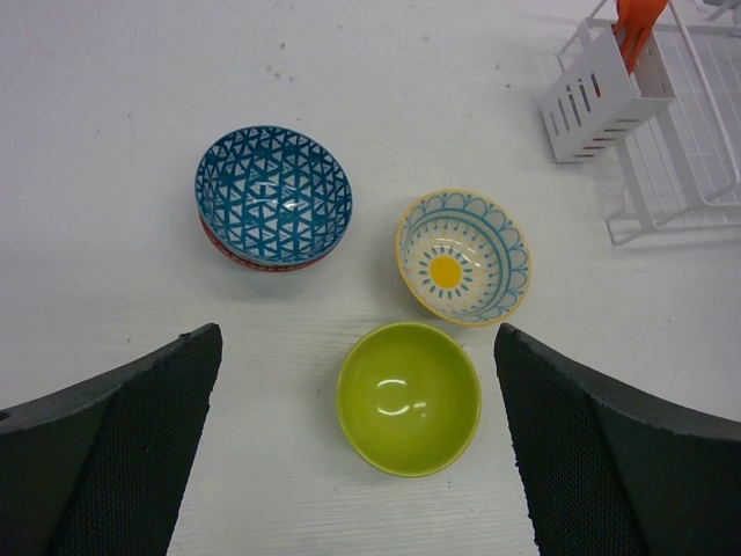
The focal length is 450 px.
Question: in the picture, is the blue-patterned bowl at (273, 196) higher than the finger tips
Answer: yes

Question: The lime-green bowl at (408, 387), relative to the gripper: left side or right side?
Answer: right

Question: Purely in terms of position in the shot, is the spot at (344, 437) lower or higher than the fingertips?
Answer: lower

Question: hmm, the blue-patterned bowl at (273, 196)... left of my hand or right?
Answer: left

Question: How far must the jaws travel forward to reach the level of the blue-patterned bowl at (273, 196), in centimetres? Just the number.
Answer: 23.3

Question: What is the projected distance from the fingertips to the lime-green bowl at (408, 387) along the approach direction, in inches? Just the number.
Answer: 4.0

